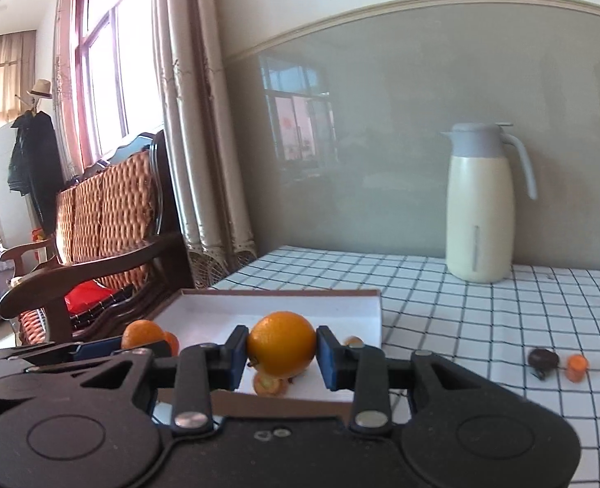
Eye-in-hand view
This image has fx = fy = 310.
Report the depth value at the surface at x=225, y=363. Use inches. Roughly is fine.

4in.

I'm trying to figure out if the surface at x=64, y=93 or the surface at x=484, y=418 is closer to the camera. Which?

The surface at x=484, y=418.

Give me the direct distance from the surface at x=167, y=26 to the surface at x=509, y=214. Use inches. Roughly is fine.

37in.

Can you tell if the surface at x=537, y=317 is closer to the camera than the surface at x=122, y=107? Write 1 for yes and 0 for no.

1

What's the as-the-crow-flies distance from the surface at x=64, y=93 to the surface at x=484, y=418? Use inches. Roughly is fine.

89in.

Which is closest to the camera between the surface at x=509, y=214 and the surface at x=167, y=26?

The surface at x=509, y=214.

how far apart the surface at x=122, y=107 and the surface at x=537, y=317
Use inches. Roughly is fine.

68in.

